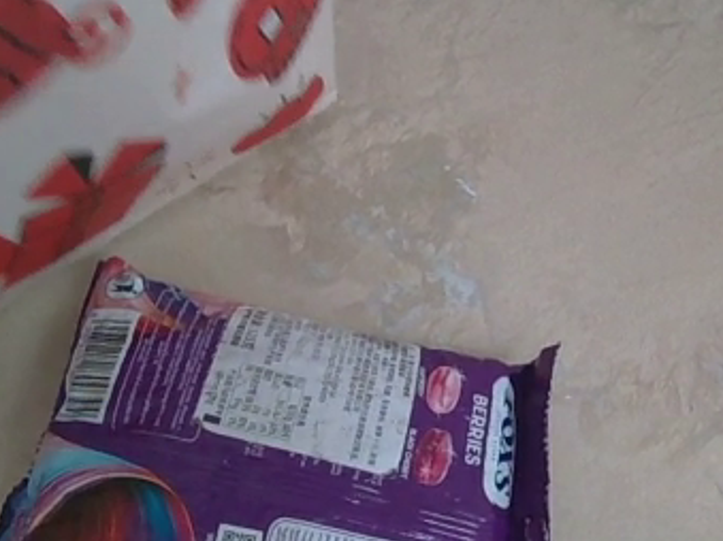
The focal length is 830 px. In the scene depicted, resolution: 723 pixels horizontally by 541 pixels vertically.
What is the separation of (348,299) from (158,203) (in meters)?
0.070

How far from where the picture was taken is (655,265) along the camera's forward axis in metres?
0.322

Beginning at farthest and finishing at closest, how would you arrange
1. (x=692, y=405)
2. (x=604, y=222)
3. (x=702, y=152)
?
(x=702, y=152) > (x=604, y=222) > (x=692, y=405)

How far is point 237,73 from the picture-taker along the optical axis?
256 millimetres

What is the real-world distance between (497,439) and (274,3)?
143mm

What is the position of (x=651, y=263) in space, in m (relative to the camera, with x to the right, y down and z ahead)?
(0.116, -0.003, 0.323)

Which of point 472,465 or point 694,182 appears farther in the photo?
point 694,182

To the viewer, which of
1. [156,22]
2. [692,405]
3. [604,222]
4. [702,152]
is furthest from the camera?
[702,152]

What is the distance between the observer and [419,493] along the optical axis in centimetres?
23.7

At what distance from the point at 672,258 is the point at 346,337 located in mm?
146

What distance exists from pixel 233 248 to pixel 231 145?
0.124 feet

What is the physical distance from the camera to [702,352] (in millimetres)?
306

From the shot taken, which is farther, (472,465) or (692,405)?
(692,405)

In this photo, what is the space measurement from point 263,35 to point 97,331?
0.099 metres

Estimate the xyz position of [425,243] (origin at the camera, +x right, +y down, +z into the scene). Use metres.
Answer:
(0.024, -0.010, 0.313)

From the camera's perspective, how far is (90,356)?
251mm

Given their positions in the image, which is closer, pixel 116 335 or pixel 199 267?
pixel 116 335

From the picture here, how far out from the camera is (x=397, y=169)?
12.90 inches

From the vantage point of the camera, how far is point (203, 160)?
27.8cm

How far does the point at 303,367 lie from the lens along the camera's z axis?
0.250 m

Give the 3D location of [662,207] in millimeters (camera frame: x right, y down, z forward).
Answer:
(124, -26, 336)

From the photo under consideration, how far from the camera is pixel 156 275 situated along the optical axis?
29.5 centimetres

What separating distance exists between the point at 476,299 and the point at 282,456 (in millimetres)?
104
